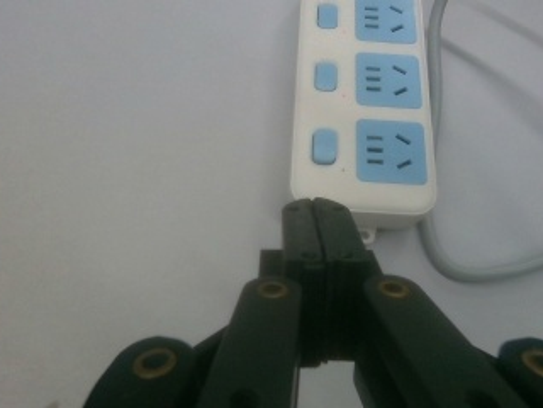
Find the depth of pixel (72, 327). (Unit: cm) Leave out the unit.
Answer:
18.4
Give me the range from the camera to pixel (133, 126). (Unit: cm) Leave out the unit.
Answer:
22.0
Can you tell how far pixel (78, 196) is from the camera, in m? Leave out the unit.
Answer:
0.207
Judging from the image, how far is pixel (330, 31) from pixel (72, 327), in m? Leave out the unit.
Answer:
0.207
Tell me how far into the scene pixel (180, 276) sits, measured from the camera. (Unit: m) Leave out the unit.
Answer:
0.191
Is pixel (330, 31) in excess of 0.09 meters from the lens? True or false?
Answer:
True.
